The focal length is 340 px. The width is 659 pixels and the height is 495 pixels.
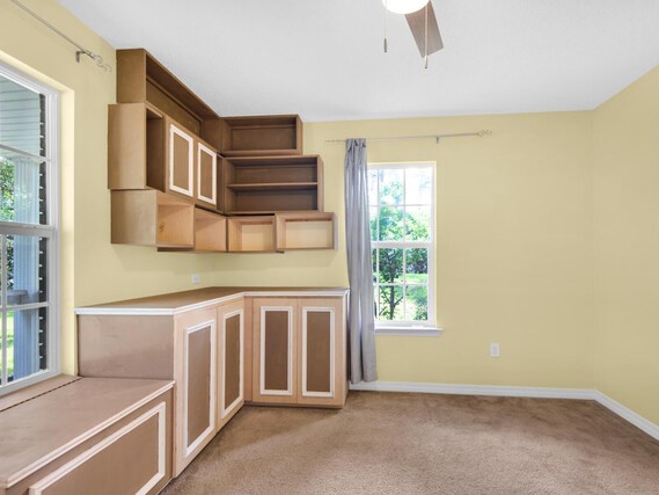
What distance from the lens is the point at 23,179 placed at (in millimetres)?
1819

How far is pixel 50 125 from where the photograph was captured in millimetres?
1933

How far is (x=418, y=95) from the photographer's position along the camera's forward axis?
279 cm

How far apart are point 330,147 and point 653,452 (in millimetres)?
3318

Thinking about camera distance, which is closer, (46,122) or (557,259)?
(46,122)

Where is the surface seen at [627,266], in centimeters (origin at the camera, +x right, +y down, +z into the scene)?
(233, 15, 258)

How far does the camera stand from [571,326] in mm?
2979

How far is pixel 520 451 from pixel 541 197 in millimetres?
2092

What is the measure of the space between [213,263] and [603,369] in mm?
3664

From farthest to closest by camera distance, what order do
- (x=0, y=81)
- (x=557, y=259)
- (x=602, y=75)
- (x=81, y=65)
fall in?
(x=557, y=259) → (x=602, y=75) → (x=81, y=65) → (x=0, y=81)

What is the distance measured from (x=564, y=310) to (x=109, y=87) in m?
3.90

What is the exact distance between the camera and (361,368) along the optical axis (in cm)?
315

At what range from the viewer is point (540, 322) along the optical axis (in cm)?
302

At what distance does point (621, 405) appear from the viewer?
2.62 meters

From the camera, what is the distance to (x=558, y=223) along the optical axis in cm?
301

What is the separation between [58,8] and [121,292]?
1.60 m

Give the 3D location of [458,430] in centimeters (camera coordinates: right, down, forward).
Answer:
(94, 133, 246)

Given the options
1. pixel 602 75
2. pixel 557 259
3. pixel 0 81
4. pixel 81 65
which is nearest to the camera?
pixel 0 81

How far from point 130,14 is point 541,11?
224cm

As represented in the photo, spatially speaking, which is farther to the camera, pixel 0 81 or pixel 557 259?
pixel 557 259

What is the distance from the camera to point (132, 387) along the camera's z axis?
1759 millimetres

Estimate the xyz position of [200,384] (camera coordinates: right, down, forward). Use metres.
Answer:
(-0.79, 0.85, 2.16)
